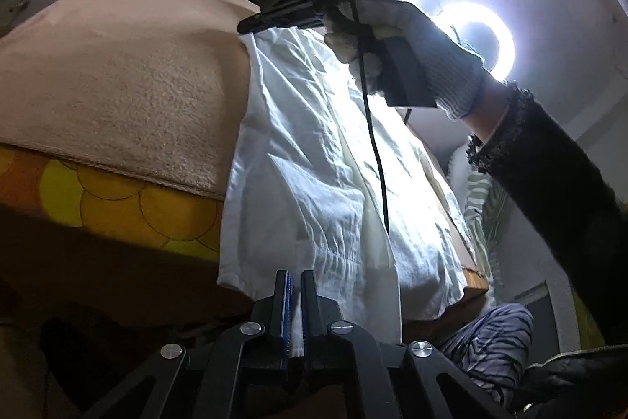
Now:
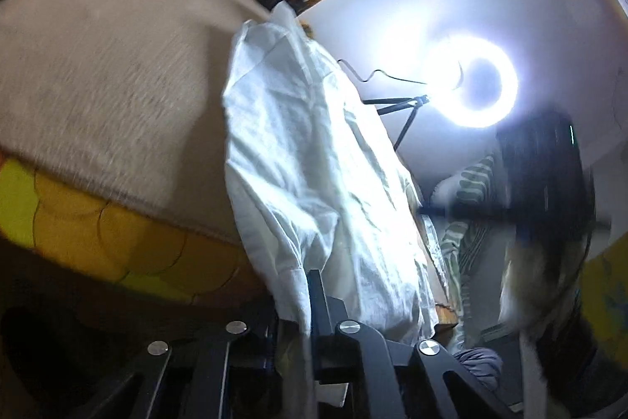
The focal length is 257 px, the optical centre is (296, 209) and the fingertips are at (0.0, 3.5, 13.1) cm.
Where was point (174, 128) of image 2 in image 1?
[194, 120]
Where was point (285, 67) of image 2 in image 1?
[290, 58]
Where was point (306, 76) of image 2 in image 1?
[309, 64]
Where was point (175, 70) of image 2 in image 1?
[186, 71]
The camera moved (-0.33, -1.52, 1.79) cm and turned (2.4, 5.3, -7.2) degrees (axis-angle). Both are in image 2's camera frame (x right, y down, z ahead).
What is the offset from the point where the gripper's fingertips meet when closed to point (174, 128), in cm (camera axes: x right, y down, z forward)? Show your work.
In image 1: (194, 120)
Lens distortion: too large to triangulate
Estimated depth ≈ 13.3 cm
Right of the camera ≈ -7.1 cm
Down from the camera ≈ -4.7 cm
From the fingertips = (right, down, depth) - fingertips = (-7.1, -4.7, 13.3) - (0.0, 3.5, 13.1) = (-7.1, -8.2, 0.2) cm
Would closing now pinch that exact spot? no
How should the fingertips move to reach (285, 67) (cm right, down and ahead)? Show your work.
In image 1: (290, 58)
Lens distortion: too large to triangulate
Estimated depth ≈ 25.0 cm
Right of the camera ≈ -1.2 cm
Down from the camera ≈ -15.5 cm
From the fingertips = (right, down, depth) - fingertips = (-1.2, -15.5, 25.0) - (0.0, 3.5, 13.1) = (-1.2, -19.0, 11.9) cm
Would closing now pinch that exact spot? no
